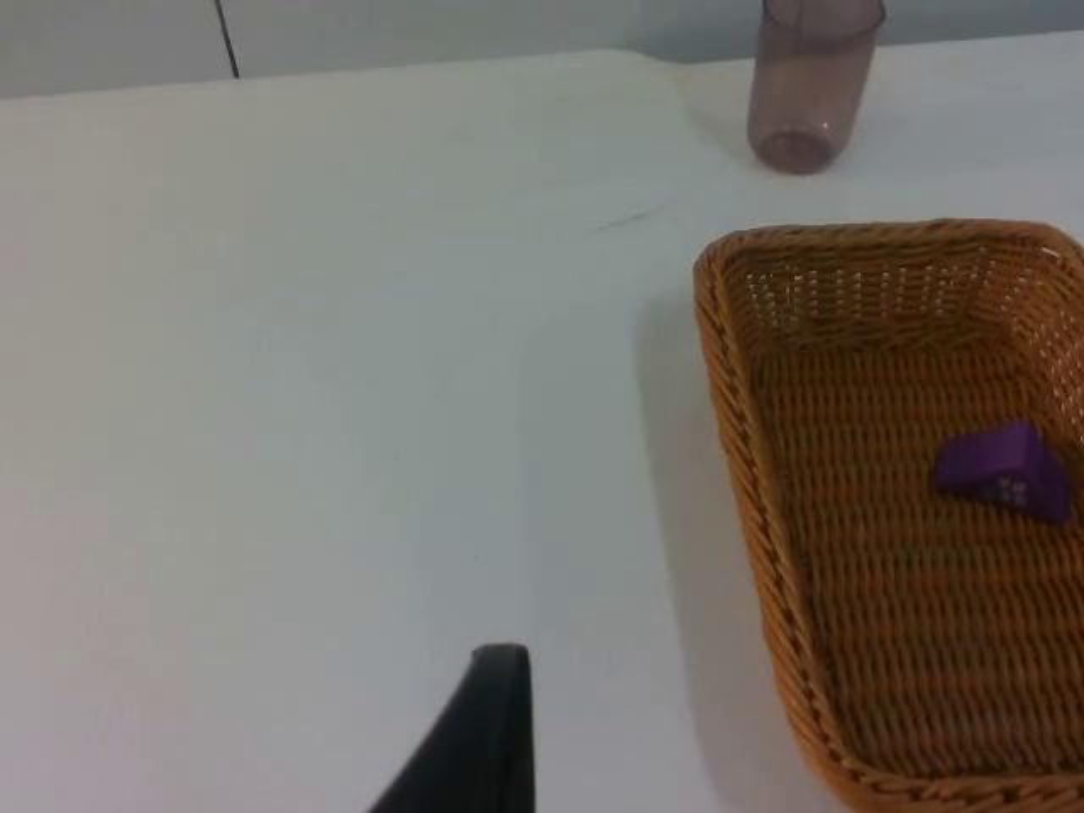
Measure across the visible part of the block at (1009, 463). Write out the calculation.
True span ≈ 4.0 cm
Edges: (997, 505), (1022, 420)
Apparent span = √((1022 − 997)² + (505 − 420)²) = 89 px
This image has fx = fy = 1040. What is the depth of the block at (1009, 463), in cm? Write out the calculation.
Depth = focal length × true span ÷ apparent span = 1040 × 4.0 ÷ 89 = 46.7 cm
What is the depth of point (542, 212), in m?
0.651
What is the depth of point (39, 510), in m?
0.498
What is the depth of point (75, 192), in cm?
66.7
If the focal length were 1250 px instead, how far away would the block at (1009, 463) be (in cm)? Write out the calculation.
Depth = focal length × true span ÷ apparent span = 1250 × 4.0 ÷ 89 = 56.2 cm
